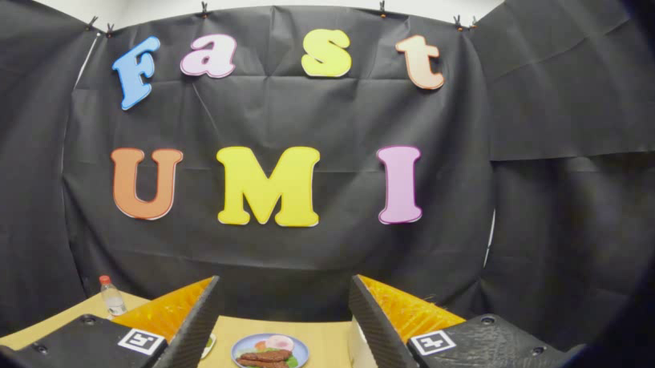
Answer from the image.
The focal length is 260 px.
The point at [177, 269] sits 799 mm from the camera.
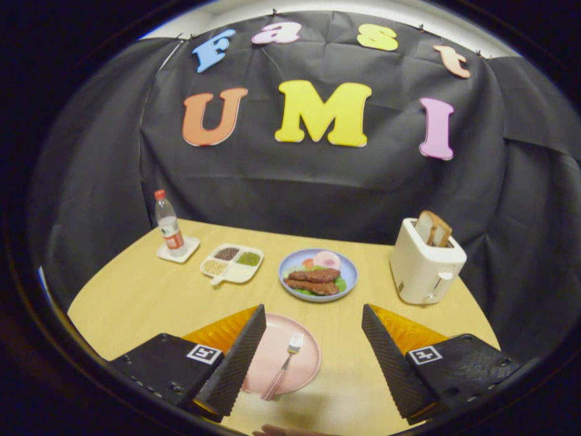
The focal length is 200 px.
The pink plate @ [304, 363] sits 239 mm from the camera.
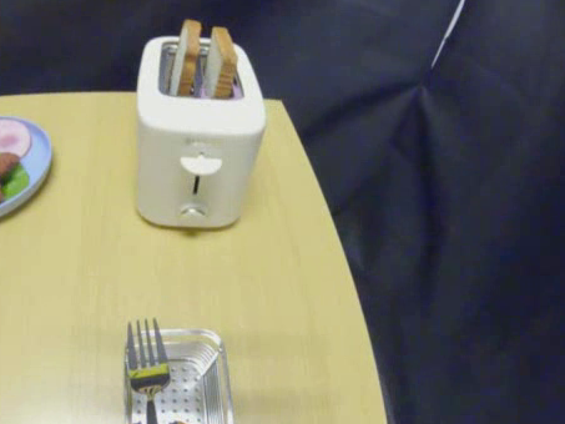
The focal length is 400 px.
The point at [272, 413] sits 341 mm from the camera.
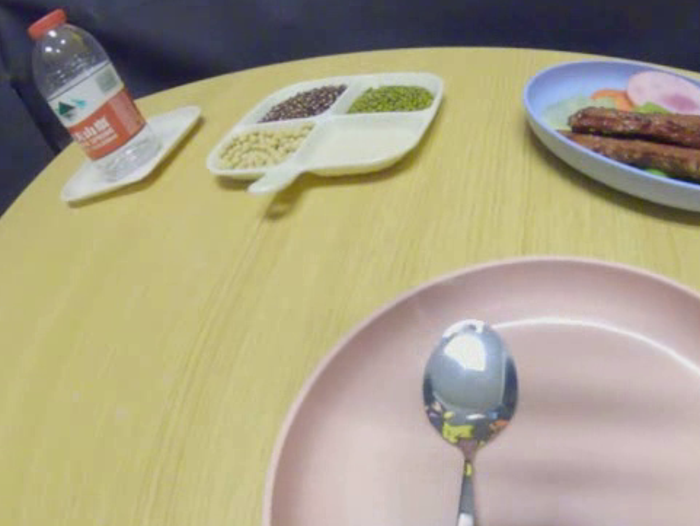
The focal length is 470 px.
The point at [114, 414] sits 211 mm from the camera.
